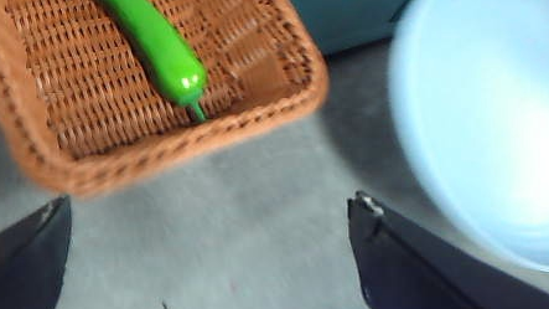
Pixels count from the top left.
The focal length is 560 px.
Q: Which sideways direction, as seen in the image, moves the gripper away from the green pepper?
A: right
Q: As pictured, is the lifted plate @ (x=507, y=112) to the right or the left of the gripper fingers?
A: right
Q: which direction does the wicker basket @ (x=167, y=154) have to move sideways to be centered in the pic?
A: right
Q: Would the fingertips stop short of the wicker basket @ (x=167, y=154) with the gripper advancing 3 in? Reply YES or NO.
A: YES
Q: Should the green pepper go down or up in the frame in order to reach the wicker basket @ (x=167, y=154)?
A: down
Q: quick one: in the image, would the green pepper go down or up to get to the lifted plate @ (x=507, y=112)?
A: down
